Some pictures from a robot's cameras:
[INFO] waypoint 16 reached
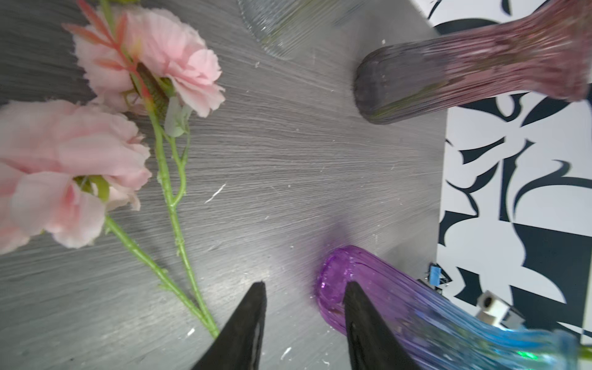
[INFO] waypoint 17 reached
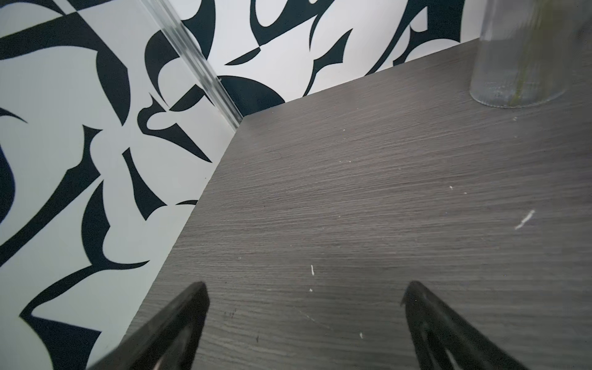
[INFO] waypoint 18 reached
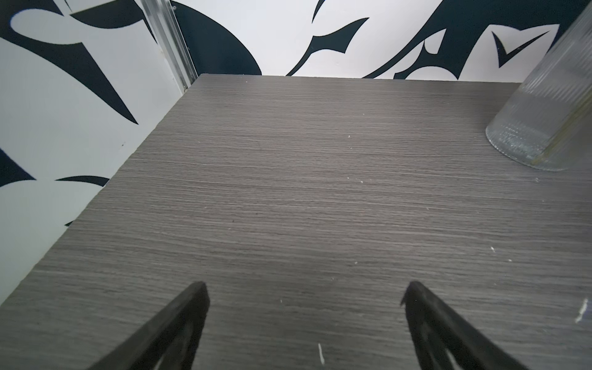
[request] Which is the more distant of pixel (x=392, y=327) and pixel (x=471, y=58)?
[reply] pixel (x=471, y=58)
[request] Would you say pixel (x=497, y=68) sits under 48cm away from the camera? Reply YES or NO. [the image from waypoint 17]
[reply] YES
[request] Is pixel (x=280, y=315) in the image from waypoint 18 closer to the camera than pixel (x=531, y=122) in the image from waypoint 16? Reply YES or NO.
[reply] YES
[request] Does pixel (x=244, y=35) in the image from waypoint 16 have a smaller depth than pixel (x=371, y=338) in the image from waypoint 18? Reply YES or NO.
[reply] NO
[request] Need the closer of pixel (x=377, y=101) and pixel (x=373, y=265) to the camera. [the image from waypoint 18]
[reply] pixel (x=373, y=265)
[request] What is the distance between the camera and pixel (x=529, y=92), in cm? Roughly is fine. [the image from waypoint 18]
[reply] 22cm
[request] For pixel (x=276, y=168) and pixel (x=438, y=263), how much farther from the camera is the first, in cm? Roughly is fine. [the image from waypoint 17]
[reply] 19cm
